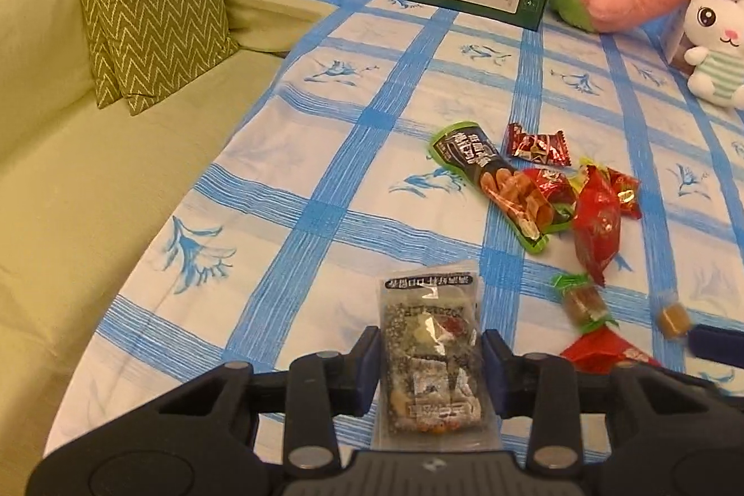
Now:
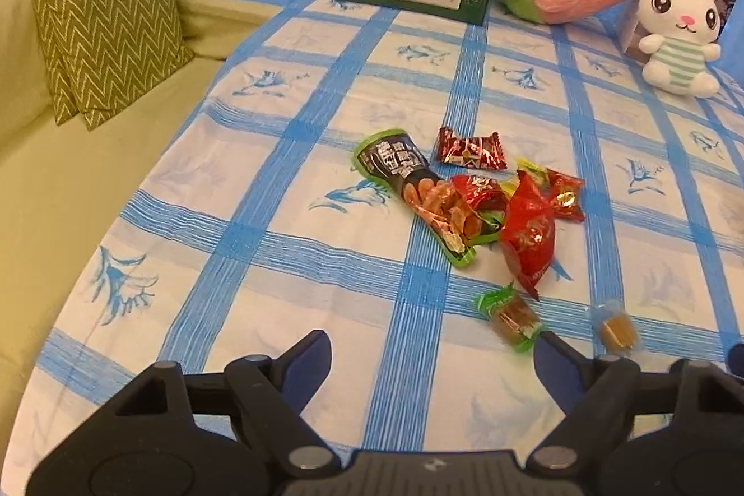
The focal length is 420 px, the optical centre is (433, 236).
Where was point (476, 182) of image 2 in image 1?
[546, 175]
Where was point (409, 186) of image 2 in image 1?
[486, 175]
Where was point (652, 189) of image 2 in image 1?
[700, 193]
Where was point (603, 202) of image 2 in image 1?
[656, 202]
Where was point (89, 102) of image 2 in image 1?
[133, 87]
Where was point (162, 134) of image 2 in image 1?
[207, 122]
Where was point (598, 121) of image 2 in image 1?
[649, 127]
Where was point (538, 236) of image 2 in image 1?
[608, 226]
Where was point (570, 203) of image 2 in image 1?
[629, 200]
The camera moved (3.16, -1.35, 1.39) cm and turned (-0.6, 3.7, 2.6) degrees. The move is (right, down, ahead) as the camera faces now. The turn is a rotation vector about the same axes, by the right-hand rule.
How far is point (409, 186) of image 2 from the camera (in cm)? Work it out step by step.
In image 1: (486, 175)
Lens distortion: small
Corrected for the turn = (486, 175) rotated by (0.6, -3.7, -2.6) degrees = (456, 169)
Parallax in x = 456 - 409 = 47 px
Pixels from centre = 456 - 433 = 23 px
Depth = (focal length · move right - pixels from centre · move ahead) / parallax = (420 · 3.16 - 23 · 1.39) / 47 = (1327.2 - 31.97) / 47 = 1295.23 / 47 = 27.6 cm
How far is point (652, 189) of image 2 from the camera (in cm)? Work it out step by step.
In image 1: (700, 193)
Lens distortion: too large to triangulate
Estimated depth ≈ 35.0 cm
